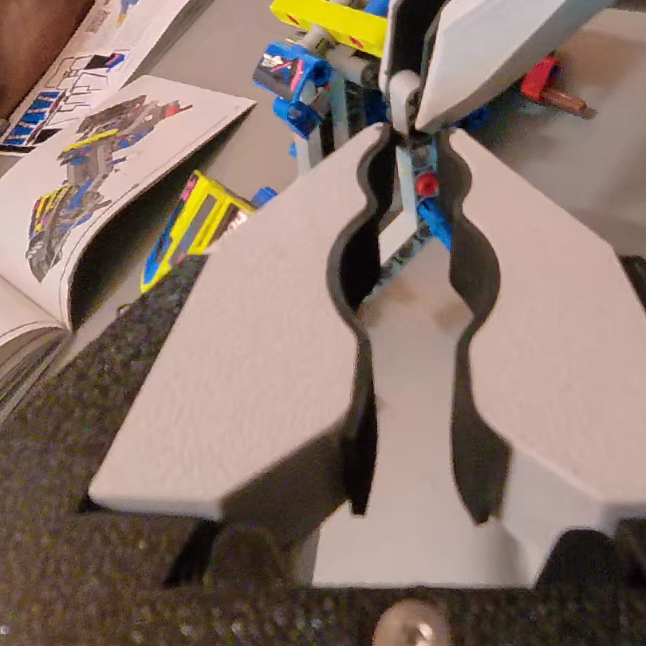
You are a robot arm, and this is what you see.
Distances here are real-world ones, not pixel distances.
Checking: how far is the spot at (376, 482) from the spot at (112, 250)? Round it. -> About 17 cm
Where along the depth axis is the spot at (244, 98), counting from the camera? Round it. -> About 30 cm
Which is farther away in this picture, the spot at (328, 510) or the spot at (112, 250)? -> The spot at (112, 250)
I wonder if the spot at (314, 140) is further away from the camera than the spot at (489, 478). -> Yes
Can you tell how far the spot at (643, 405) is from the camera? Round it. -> About 7 cm
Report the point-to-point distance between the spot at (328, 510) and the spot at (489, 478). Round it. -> About 2 cm
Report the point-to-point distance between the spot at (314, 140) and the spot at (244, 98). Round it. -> About 14 cm
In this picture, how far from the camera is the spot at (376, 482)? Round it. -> About 19 cm
